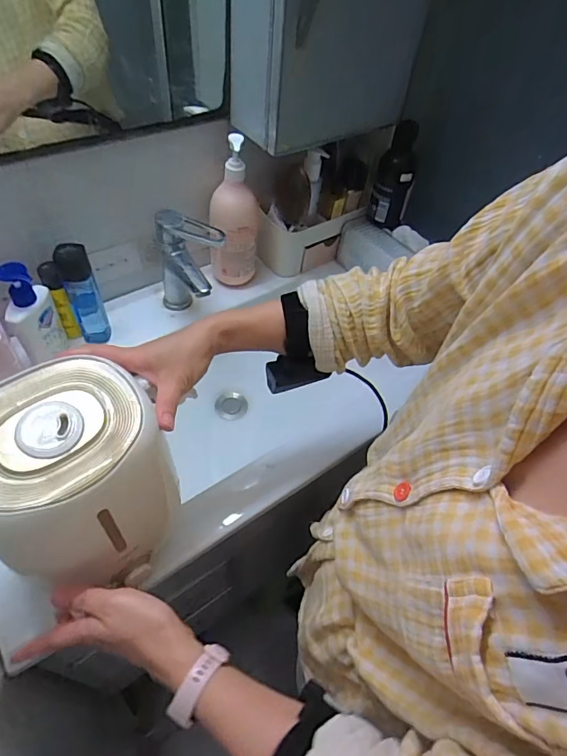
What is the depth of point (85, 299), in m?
0.665
